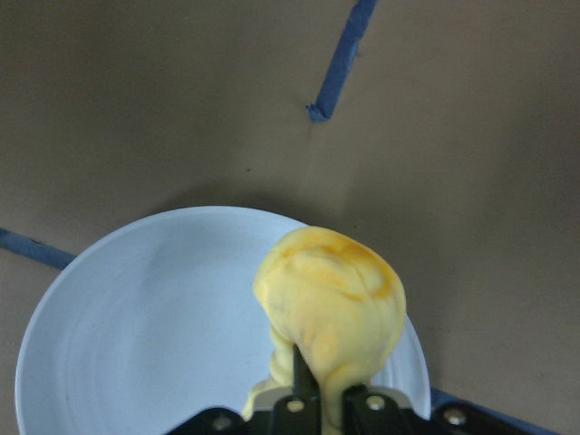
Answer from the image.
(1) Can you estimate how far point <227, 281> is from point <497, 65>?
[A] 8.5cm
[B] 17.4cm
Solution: [B] 17.4cm
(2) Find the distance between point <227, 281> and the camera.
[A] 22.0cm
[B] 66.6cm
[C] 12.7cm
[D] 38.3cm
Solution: [A] 22.0cm
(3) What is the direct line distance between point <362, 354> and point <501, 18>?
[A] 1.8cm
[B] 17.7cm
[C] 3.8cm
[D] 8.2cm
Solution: [B] 17.7cm
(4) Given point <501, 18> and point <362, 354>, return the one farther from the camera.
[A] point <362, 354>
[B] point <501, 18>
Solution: [B] point <501, 18>
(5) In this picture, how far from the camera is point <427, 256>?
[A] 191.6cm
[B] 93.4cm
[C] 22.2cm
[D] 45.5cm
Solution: [C] 22.2cm
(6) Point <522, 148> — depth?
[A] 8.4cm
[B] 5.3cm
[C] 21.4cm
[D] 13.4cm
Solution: [C] 21.4cm
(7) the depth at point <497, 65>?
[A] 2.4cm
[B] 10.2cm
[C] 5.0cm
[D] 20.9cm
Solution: [D] 20.9cm
